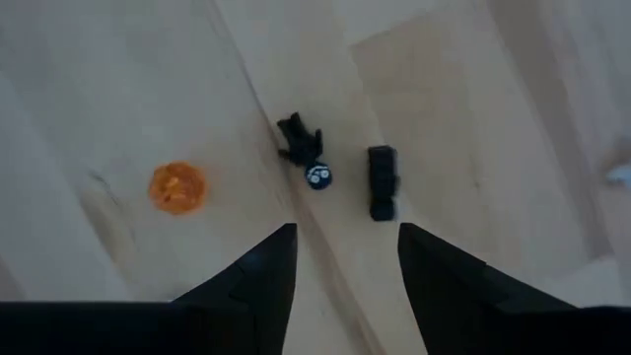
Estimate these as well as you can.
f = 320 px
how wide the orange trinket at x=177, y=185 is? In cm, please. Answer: 2.5 centimeters
